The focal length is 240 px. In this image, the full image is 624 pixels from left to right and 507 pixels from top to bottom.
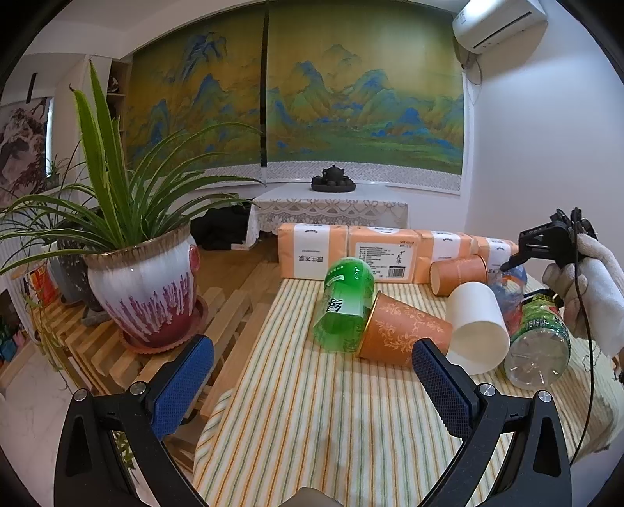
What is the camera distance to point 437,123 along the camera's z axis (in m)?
1.322

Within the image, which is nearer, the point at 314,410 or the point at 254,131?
the point at 314,410

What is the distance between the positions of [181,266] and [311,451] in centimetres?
22.5

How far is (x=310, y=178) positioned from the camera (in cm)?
164.2

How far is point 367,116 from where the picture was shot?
139.0cm

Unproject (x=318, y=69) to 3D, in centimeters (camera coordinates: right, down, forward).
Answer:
(4.3, -137.1, 125.8)

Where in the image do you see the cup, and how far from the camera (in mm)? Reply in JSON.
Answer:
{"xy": [405, 331], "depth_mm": 201}

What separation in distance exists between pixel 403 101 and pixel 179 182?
1.678m

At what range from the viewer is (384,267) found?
0.373 metres

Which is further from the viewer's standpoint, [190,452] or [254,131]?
[254,131]

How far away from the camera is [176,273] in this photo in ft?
0.765

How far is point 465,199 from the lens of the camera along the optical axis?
152.9 centimetres

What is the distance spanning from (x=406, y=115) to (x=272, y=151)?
99.6cm

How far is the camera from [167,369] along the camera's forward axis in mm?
73

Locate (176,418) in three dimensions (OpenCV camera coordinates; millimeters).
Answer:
(-50, 56, 64)

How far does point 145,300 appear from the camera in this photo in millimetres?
207

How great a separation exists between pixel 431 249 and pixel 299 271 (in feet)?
0.726

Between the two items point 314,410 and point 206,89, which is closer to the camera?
point 314,410
